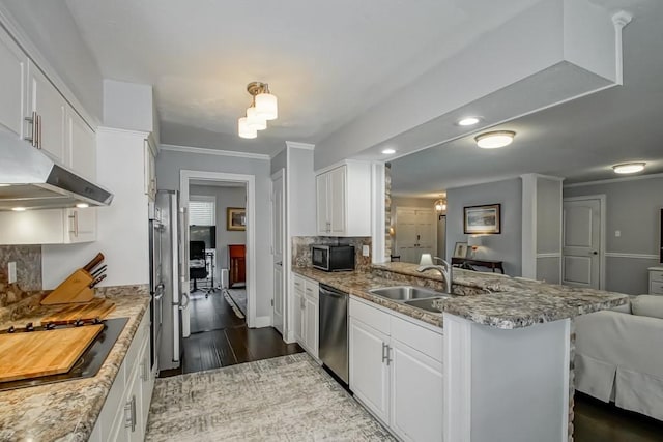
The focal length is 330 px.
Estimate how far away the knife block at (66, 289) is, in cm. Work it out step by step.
Opposite edges: (42, 304), (83, 269)
True size ≈ 34.8 cm
Size in pixels = √((83 − 42)² + (304 − 269)²) = 54 px
Depth = focal length × true size ÷ size in pixels = 330 × 34.8 ÷ 54 = 212.7 cm
